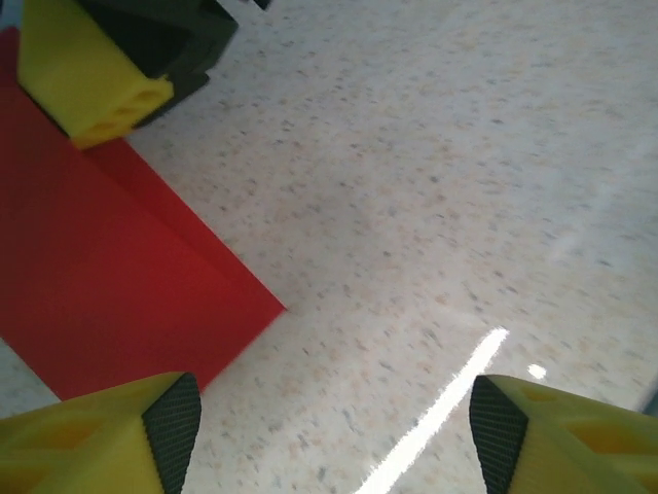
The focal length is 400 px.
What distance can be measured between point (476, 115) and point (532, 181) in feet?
0.15

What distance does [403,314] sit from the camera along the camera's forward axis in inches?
7.54

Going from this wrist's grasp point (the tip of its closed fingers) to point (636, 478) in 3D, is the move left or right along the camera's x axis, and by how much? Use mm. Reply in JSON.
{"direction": "right", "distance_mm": 42}

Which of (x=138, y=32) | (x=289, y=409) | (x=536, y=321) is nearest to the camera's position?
(x=138, y=32)

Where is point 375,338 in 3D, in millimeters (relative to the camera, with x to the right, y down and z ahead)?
(22, 43, 188)

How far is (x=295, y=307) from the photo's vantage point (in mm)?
186

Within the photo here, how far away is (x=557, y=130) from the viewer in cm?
21.9

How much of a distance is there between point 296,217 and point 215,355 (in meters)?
0.07

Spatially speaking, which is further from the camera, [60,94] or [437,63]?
[437,63]

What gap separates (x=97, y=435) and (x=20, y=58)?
13.5 cm

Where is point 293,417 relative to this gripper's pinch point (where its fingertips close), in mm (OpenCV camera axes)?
(-17, 42, 85)

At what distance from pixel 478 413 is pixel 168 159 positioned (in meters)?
0.17

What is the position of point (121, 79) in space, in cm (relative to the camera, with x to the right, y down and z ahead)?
(-6.3, -5.1, 12.1)

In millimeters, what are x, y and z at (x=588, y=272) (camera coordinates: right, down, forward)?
(136, 13, 207)

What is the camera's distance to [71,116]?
132 millimetres

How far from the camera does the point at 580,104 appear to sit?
0.735ft

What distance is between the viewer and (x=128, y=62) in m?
0.12

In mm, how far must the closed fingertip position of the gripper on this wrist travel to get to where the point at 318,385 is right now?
93

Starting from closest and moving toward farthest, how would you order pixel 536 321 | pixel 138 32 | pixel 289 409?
pixel 138 32 < pixel 289 409 < pixel 536 321

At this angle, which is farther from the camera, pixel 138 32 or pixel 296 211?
pixel 296 211

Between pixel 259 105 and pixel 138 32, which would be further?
pixel 259 105

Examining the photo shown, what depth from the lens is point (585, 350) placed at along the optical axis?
200 millimetres

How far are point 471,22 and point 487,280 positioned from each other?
0.478 feet

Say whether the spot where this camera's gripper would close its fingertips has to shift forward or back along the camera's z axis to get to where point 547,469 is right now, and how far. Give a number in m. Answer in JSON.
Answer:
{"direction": "back", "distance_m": 0.032}

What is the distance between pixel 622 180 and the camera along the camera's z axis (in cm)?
21.9

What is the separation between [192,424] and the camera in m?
0.09

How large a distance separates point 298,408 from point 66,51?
0.16 metres
